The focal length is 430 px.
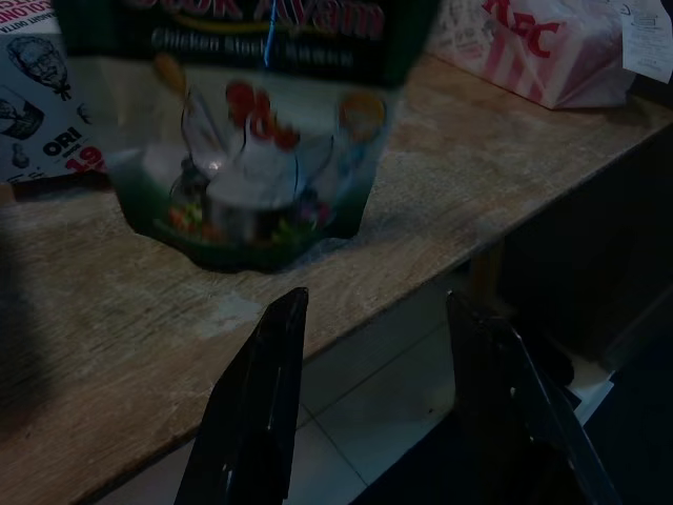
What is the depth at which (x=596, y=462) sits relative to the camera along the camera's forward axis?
62 mm

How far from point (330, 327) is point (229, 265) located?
0.180 ft

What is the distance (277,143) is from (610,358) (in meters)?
0.879

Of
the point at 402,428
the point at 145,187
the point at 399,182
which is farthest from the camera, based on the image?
the point at 402,428

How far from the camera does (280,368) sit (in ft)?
0.252

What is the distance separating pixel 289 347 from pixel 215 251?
11.5 centimetres

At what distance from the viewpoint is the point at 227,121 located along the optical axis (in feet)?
0.501

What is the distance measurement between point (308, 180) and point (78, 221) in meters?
0.117

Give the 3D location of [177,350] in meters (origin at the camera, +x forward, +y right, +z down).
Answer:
(0.159, -0.060, 0.037)

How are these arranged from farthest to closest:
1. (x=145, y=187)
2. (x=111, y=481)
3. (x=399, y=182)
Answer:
(x=399, y=182) > (x=145, y=187) > (x=111, y=481)

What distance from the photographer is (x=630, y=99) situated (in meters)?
0.433

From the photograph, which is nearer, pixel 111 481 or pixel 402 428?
pixel 111 481

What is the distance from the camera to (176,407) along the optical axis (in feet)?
0.467

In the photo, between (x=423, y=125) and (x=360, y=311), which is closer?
(x=360, y=311)

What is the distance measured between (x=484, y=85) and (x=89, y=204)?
0.361 meters

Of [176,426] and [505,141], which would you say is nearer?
[176,426]

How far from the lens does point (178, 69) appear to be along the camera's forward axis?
5.54 inches

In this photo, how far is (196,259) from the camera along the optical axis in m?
0.192

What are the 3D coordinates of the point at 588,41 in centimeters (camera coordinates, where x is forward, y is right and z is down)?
(34.6, 20.1, -17.0)

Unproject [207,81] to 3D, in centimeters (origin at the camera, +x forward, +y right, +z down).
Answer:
(14.3, -4.4, -5.7)

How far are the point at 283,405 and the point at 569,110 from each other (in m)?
0.414

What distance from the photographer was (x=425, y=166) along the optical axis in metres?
0.281

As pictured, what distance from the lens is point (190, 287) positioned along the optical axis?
182mm
